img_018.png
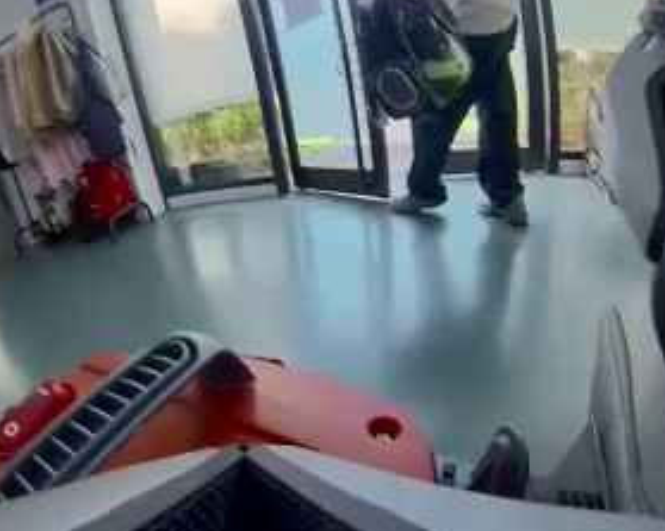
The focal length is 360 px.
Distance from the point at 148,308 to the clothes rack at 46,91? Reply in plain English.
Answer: As the crow flies, the clothes rack at 46,91 to the point at 148,308 is 1.56 meters.
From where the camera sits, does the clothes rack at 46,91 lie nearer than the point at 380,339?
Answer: No.
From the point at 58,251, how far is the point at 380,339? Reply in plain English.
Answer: The Euclidean distance from the point at 58,251 to the point at 380,339 measures 2.26 meters.
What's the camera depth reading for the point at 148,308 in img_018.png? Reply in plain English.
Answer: Along the camera's viewing axis, the point at 148,308 in img_018.png is 1.13 meters out.
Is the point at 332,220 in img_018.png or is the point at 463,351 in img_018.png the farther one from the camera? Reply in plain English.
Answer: Depth comparison of the point at 332,220 in img_018.png and the point at 463,351 in img_018.png: the farther is the point at 332,220 in img_018.png.
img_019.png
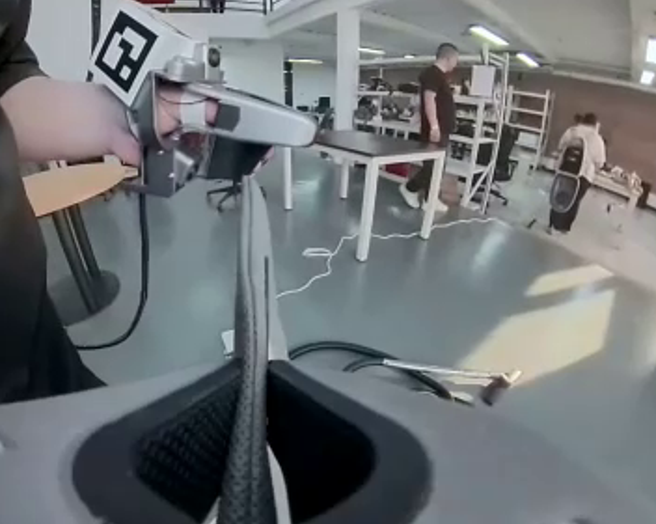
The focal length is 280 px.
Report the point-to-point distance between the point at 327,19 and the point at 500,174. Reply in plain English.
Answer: The distance separating the point at 327,19 and the point at 500,174 is roughly 3.48 meters.
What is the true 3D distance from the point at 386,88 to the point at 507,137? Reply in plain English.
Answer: Straight-line distance, the point at 386,88 to the point at 507,137: 1.94 meters.
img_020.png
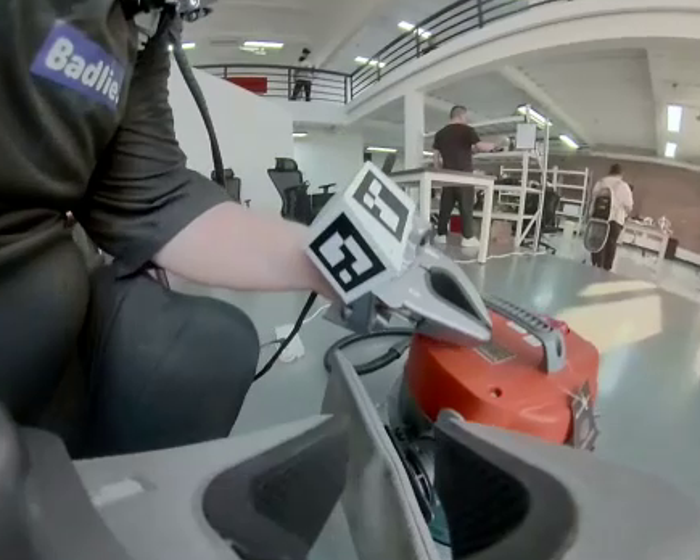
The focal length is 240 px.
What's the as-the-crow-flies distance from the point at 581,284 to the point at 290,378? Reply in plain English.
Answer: As the crow flies, the point at 581,284 to the point at 290,378 is 2.09 meters.
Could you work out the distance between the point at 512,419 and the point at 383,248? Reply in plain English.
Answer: From the point at 512,419 to the point at 383,248 it is 0.19 meters.
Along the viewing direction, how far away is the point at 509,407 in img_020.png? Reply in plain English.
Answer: Seen from the camera, the point at 509,407 in img_020.png lies at a depth of 0.17 meters.
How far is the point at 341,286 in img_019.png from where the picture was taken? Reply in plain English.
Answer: The point at 341,286 in img_019.png has a depth from the camera of 1.75 meters.
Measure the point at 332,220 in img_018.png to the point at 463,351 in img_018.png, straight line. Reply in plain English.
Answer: The estimated distance from the point at 463,351 in img_018.png to the point at 332,220 in img_018.png is 1.10 meters.
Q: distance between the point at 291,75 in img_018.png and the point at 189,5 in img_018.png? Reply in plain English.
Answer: The point at 291,75 in img_018.png and the point at 189,5 in img_018.png sit about 0.86 meters from each other.
